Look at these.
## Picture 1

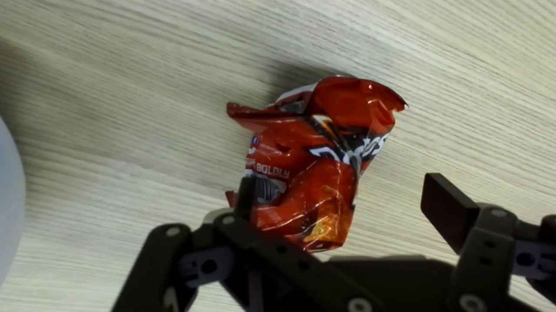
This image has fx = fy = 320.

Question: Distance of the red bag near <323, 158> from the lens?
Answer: The red bag near <323, 158> sits about 17.5 cm away.

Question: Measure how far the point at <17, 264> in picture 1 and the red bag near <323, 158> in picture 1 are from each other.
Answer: About 23.9 cm apart.

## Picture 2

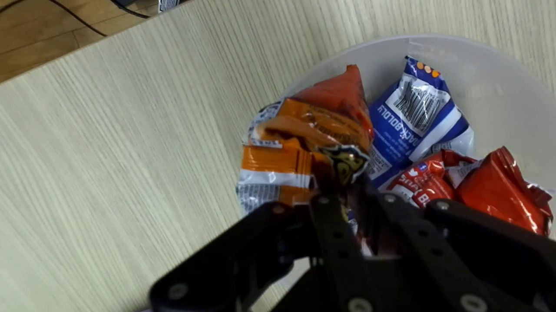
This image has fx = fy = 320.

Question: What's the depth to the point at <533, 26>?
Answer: Its depth is about 23.8 cm.

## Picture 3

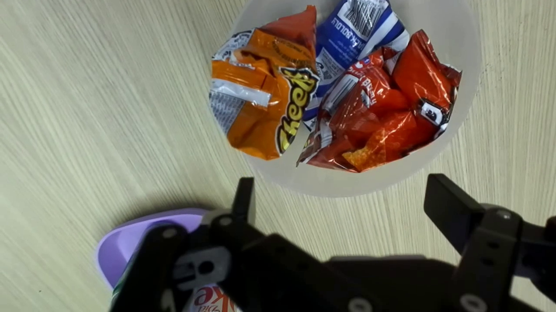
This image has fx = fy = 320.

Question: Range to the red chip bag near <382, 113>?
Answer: That's 23.3 cm.

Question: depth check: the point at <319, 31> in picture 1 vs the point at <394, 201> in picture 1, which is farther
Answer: It would be the point at <394, 201> in picture 1.

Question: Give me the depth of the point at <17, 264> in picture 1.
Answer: Maybe 23.3 cm.

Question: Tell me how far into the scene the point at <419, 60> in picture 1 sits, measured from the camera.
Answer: Estimated at 22.3 cm.

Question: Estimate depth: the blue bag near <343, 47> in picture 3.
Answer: Around 27.7 cm.

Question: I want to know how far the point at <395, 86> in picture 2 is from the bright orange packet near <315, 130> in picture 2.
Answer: approx 10.9 cm

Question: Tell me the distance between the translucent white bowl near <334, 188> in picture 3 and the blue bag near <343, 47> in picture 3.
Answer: ~12.8 cm

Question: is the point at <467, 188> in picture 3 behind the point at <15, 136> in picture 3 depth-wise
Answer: Yes

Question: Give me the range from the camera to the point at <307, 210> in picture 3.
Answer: I'd say 40.8 cm.

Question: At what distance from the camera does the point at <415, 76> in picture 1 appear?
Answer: Maybe 22.8 cm.

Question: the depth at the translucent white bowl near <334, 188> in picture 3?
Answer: The camera is 29.7 cm from the translucent white bowl near <334, 188> in picture 3.

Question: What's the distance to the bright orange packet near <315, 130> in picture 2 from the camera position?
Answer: Roughly 14.9 cm.

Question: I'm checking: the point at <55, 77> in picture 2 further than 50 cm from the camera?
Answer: No

